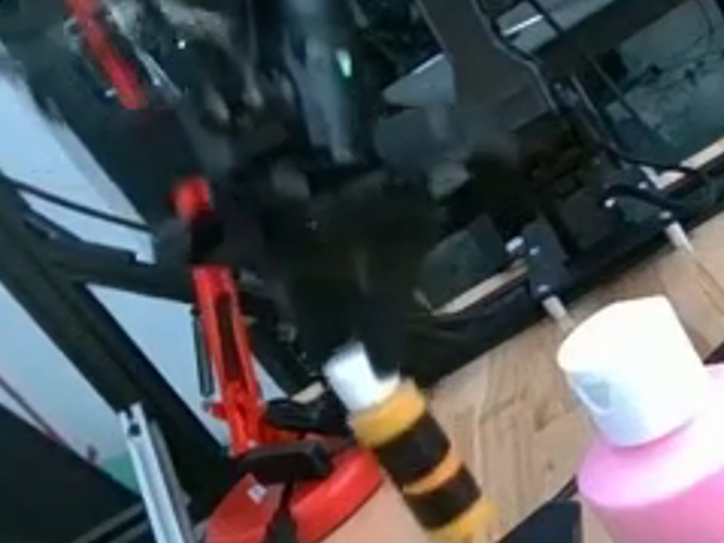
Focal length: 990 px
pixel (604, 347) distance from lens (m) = 0.200
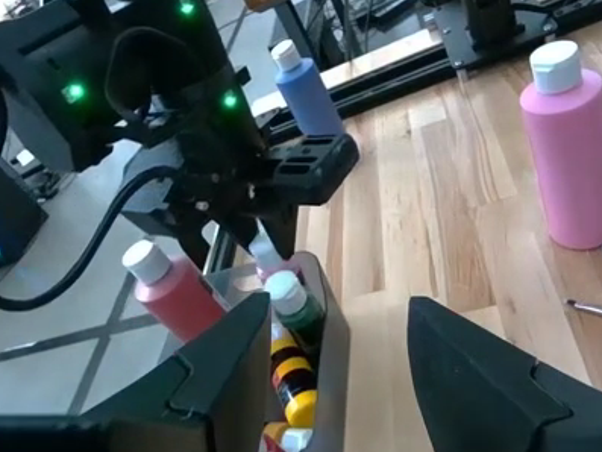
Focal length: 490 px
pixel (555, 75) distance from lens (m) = 0.308
